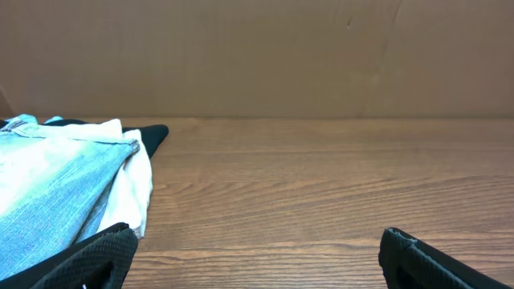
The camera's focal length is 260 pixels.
measured fingertip distance to the denim located at (61, 161): 0.326 metres.
